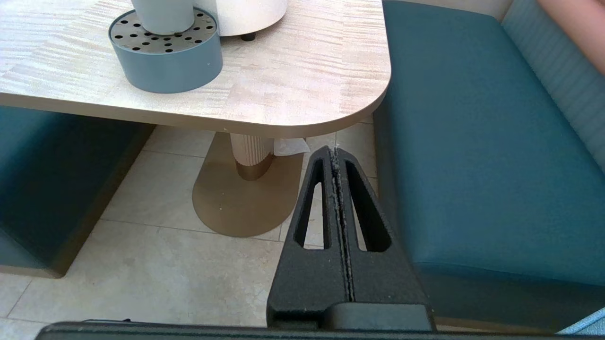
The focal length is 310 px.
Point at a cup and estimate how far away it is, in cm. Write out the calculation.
Pixel: (163, 14)
Edge pixels: (138, 17), (194, 17)
Span in pixels = 194 - 138 = 56 px
Actual span ≈ 6.1 cm
Depth = focal length × actual span / span in pixels = 310 × 6.1 / 56 = 33.8 cm
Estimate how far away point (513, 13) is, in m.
1.203
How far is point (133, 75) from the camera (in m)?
0.350
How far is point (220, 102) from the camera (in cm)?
35.6
